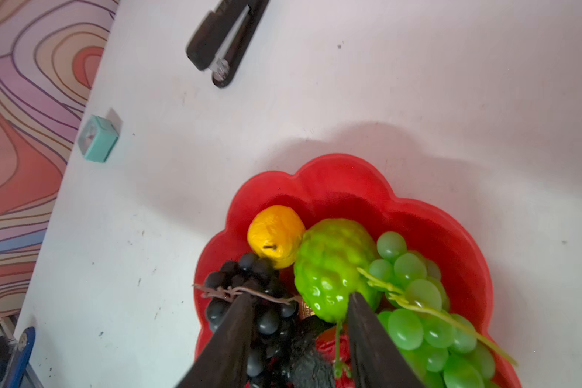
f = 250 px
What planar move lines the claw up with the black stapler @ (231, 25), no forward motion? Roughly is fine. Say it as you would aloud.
left: eight centimetres, up: ten centimetres
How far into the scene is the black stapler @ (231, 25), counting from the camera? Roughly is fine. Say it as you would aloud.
thirty-two centimetres
